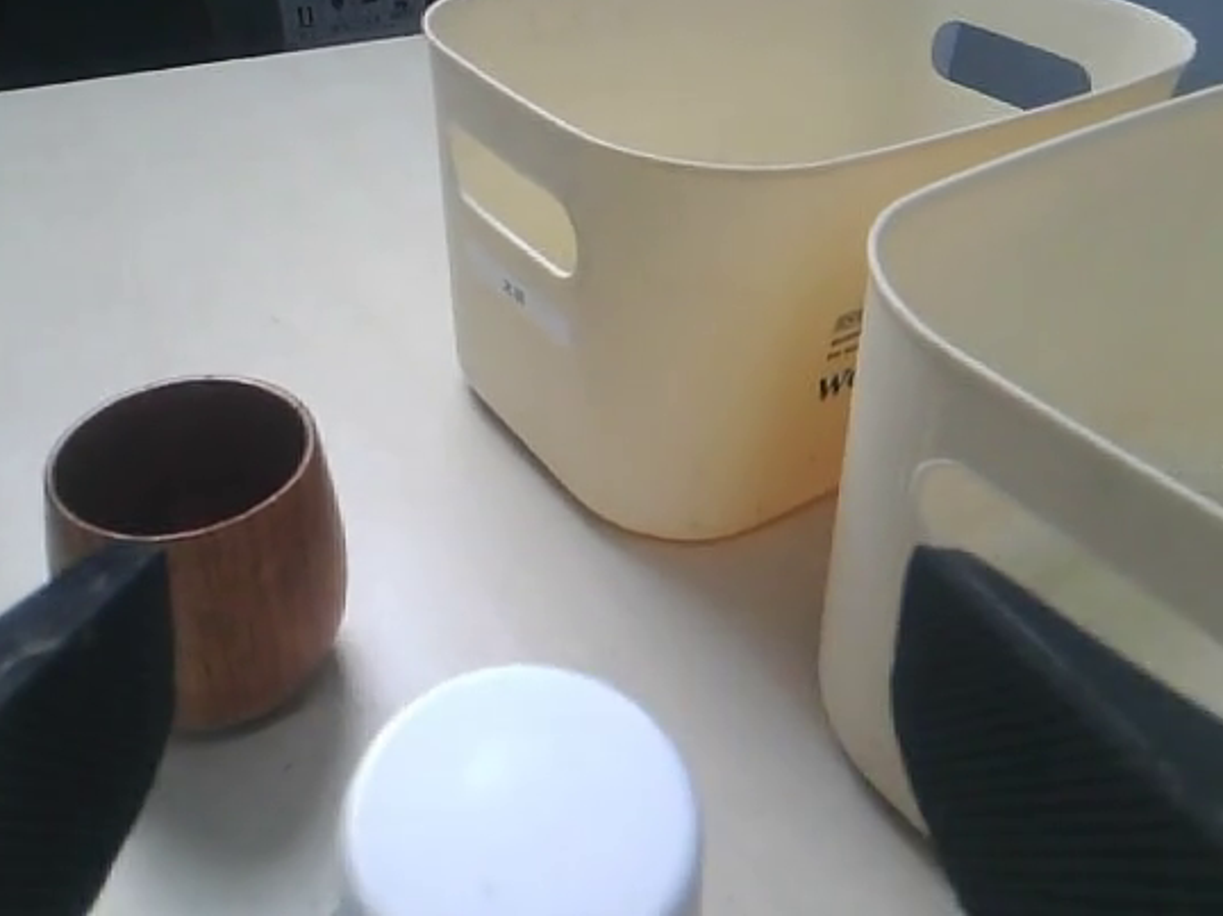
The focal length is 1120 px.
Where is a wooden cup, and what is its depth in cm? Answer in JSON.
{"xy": [203, 471], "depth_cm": 32.6}
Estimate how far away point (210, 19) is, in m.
0.827
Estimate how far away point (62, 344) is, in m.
0.470
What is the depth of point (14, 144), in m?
0.640
